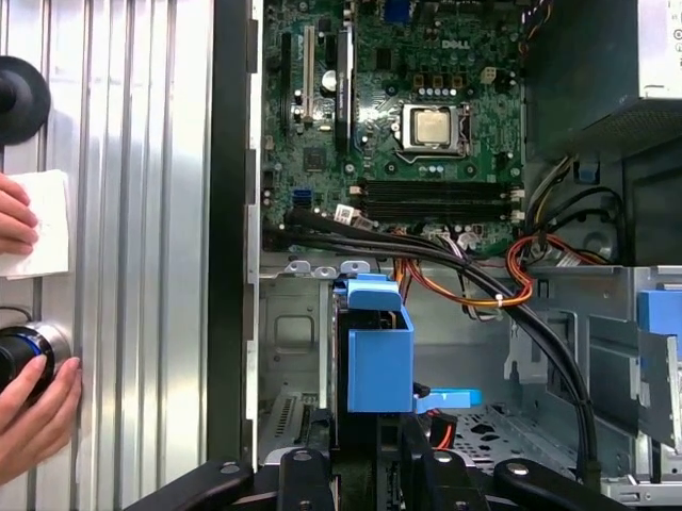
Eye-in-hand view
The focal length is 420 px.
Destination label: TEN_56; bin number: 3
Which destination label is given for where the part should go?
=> The destination label is TEN_56.
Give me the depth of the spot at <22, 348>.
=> approximately 36.2cm
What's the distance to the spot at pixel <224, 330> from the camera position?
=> approximately 22.8cm
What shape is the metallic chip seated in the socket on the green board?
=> The metallic chip is roughly square.
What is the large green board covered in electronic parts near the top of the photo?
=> It is a computer motherboard.
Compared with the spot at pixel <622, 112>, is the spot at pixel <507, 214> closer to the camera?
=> nope
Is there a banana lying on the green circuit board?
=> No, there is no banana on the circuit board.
